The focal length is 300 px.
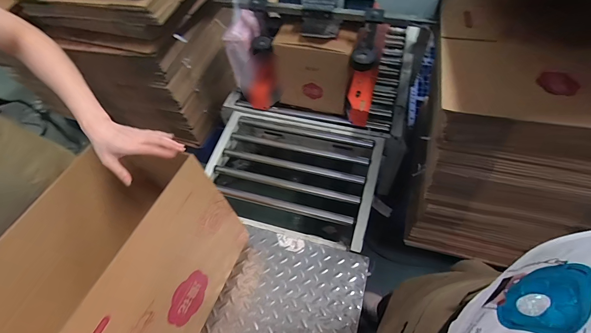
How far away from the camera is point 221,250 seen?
875 millimetres

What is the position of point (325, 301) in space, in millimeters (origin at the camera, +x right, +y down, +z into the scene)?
(83, 371, 831)

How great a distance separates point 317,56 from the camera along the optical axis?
3.233 ft

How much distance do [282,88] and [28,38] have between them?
73.4 centimetres

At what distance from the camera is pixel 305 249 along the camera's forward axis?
0.918m

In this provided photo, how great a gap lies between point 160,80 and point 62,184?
62.5cm

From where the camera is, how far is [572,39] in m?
0.737

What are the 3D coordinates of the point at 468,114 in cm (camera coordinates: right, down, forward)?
(35.7, -10.8, 62.3)

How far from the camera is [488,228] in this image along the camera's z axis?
3.315 ft

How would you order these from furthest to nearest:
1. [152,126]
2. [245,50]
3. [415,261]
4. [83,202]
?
[152,126] → [415,261] → [245,50] → [83,202]

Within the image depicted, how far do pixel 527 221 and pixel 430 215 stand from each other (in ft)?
0.876

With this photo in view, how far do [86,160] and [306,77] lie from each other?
71.3cm

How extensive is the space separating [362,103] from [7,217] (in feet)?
3.244

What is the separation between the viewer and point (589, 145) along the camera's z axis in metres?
0.631

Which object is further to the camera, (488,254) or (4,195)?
(488,254)

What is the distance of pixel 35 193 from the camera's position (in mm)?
633

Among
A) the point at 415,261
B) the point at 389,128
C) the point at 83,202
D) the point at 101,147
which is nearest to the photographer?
the point at 101,147

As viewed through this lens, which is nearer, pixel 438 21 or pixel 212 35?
pixel 438 21

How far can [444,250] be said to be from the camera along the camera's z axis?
1.181 metres

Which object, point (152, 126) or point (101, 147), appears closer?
point (101, 147)

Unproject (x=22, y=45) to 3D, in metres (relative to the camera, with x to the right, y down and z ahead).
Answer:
(-0.507, -0.225, 0.562)

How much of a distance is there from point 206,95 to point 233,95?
1.025 ft

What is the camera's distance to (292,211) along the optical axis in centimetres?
99.7
